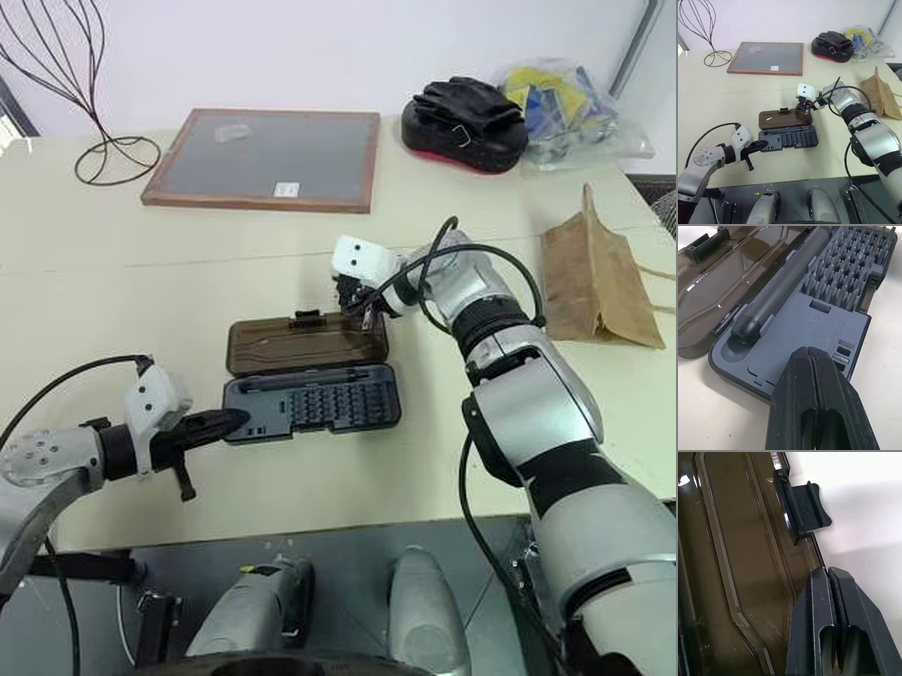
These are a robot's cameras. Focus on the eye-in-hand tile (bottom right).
Query: Estimate the camera's range to the small black latch seen at 805,505. Answer in a sentence.
Result: The distance from the camera to the small black latch seen at 805,505 is 4.7 inches.
Query: What's the distance between the small black latch seen at 805,505 and the surface at 722,487? Answer in a sentence.
Result: The Euclidean distance from the small black latch seen at 805,505 to the surface at 722,487 measures 2.2 inches.
Query: Relative to the surface at 758,638, how far back does the surface at 867,534 sit? Answer in a sentence.
Result: The surface at 867,534 is farther from the camera than the surface at 758,638 by 1.0 inches.
Query: which of the surface at 681,599 and the surface at 722,487 does the camera see from farther away
Answer in a sentence.
Result: Of the surface at 681,599 and the surface at 722,487, the camera is farther from the surface at 722,487.
Query: Tell me if the surface at 859,500 is farther away than the surface at 686,630. Answer yes or no.
Result: yes
Query: depth from camera for the surface at 779,487
Answer in a sentence.
Result: The estimated depth of the surface at 779,487 from the camera is 4.4 inches.
